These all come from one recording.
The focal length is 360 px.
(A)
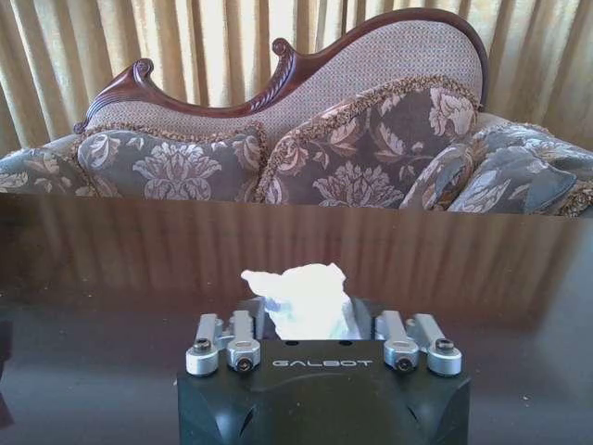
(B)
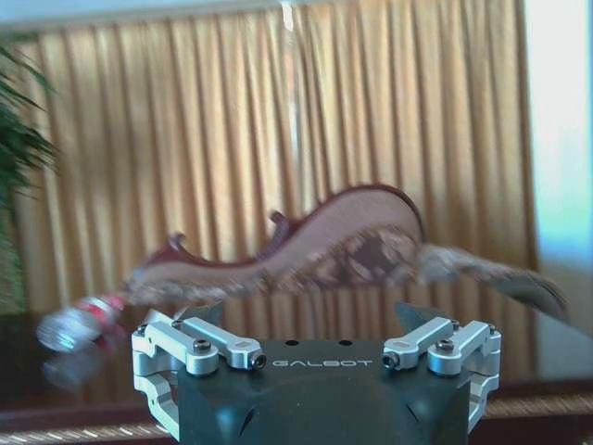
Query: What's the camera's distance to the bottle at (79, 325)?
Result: Roughly 0.60 m.
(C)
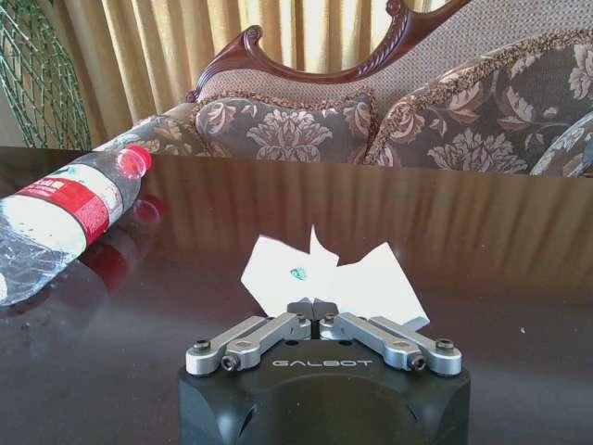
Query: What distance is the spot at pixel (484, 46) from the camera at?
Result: Around 1.25 m.
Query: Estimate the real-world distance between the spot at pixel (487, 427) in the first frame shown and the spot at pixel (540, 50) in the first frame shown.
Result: Approximately 2.28 m.
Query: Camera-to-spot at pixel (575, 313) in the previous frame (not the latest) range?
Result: It's roughly 1.87 m from the lens.
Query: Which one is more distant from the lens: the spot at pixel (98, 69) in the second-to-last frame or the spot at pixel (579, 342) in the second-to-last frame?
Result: My answer is the spot at pixel (98, 69) in the second-to-last frame.
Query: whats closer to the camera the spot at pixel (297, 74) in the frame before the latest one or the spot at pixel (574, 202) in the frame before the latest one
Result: The closer one is the spot at pixel (574, 202) in the frame before the latest one.
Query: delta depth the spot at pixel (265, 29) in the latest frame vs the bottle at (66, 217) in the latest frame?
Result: Just about 1.70 m.
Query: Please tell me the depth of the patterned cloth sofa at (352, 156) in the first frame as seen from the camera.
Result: It's 1.25 m away.
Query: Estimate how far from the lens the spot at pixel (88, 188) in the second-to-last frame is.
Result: Approximately 2.58 m.
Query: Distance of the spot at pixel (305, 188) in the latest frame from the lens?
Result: 0.39 m or so.
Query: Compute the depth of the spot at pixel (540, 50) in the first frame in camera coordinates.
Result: Estimated at 1.85 m.
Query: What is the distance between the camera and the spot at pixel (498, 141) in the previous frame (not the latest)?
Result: The spot at pixel (498, 141) in the previous frame (not the latest) sits about 2.56 m away.
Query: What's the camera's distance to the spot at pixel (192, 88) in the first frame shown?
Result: The spot at pixel (192, 88) in the first frame shown sits about 1.99 m away.
